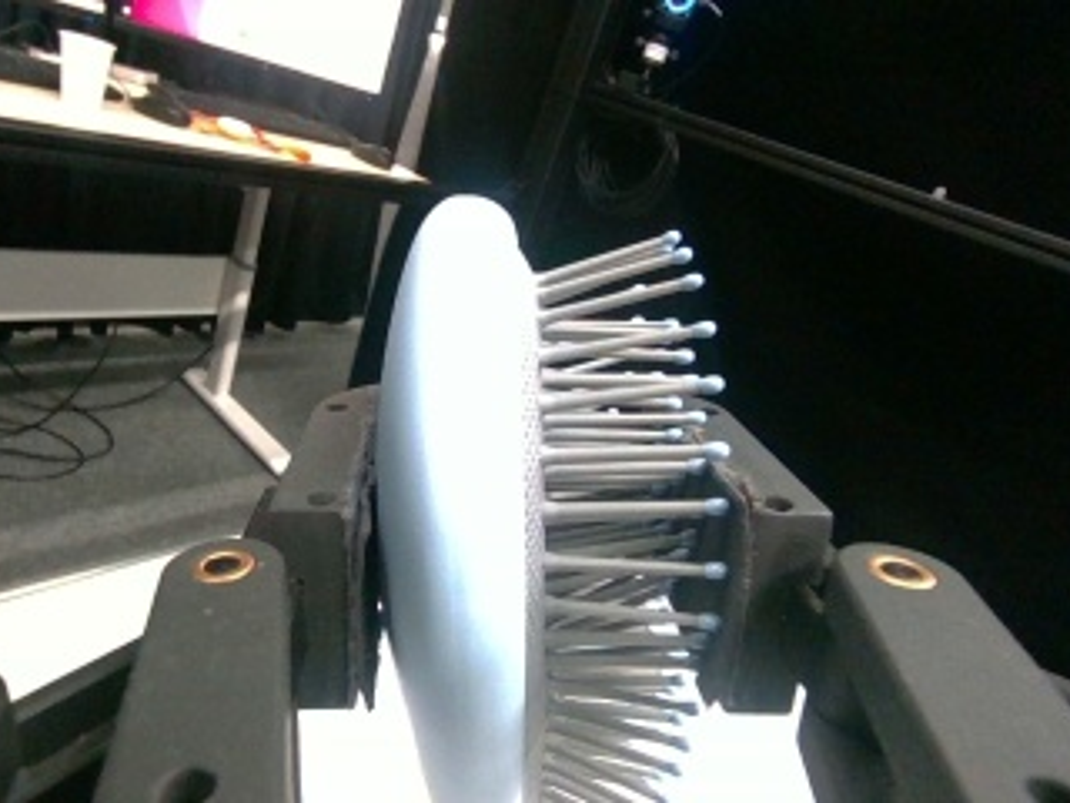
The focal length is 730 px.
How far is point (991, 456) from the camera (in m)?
1.092
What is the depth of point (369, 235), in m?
2.372
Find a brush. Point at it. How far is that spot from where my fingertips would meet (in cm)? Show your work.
Where the fingertips would meet: pixel (513, 450), depth: about 11.4 cm
Brush: pixel (576, 490), depth: about 9.3 cm
Ahead = object depth - fingertip depth = 9.3 - 11.4 = -2.1 cm
Right of the fingertips: about 0.6 cm
Down from the fingertips: about 0.4 cm
Straight-line distance = sqrt(ahead^2 + right^2 + down^2) = sqrt((-2.1)^2 + 0.6^2 + 0.4^2) = 2.2 cm
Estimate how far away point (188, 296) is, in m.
1.702
